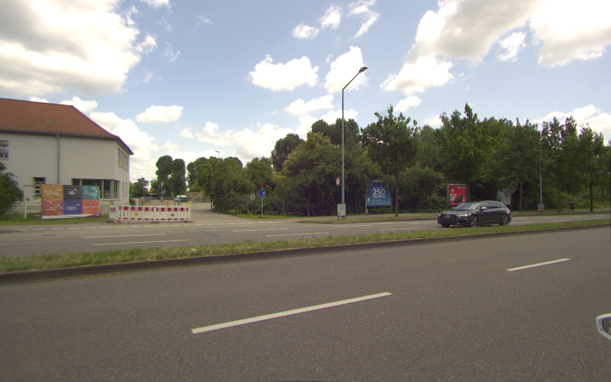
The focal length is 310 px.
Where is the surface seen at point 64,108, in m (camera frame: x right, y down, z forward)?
(-29.18, -9.73, 37.54)

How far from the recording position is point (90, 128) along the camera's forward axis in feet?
116

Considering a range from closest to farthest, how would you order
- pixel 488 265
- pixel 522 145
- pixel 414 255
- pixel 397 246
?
pixel 488 265 → pixel 414 255 → pixel 397 246 → pixel 522 145

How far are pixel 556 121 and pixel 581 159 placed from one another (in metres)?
5.61

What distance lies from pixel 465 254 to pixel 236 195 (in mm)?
30111

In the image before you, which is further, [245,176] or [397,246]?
[245,176]

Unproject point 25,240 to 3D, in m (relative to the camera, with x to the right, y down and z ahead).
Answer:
(-9.29, 1.50, 10.31)

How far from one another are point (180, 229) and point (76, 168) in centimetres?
2778

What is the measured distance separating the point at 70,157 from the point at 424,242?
38.2 meters

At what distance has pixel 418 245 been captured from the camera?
8659 millimetres

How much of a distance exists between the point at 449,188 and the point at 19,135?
4950 centimetres

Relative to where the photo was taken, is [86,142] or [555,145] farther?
[555,145]

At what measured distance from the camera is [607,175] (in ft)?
165

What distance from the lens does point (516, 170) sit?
35.1m

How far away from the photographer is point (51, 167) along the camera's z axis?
108 ft

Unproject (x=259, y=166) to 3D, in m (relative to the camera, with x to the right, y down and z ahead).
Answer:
(-6.99, -3.63, 44.96)

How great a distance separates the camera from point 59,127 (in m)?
33.8

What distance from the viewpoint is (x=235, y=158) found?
139 feet

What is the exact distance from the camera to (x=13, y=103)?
35569 millimetres

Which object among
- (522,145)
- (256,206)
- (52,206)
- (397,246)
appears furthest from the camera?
(522,145)

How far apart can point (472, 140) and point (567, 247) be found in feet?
81.8

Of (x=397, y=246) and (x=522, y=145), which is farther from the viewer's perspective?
(x=522, y=145)

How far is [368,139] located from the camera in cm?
2625
